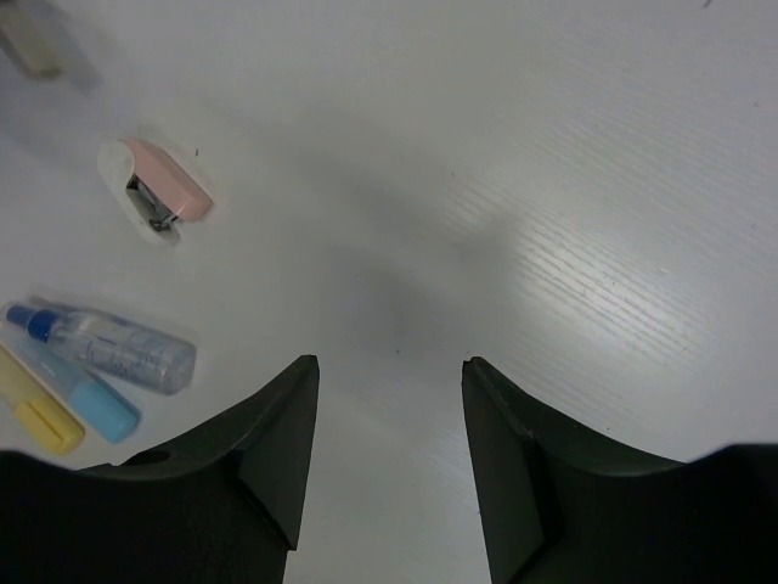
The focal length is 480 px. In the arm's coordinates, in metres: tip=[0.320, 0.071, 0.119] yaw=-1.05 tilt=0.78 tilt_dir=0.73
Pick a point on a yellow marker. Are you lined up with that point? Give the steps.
Yellow marker: at (46, 420)
Where the gripper would land if it went straight down: (438, 313)
Offset right in the image ≈ -0.273 m
Offset up in the image ≈ -0.078 m
Image right, in the arm's axes = (cos(yaw), sin(yaw)) = (cos(-1.05), sin(-1.05)) = (0.498, -0.867)
Image up, in the arm's axes = (-sin(yaw), cos(yaw)) = (0.867, 0.498)
Move = offset right × image right + offset up × image up = -0.273 × (0.498, -0.867) + (-0.078) × (0.867, 0.498) = (-0.204, 0.198) m
New position = tip + move = (0.320, 0.071) + (-0.204, 0.198) = (0.116, 0.269) m
Distance to move = √((-0.204)² + 0.198²) = 0.284 m
Lined up (within 0.02 m)? 0.284 ≥ 0.02, so no
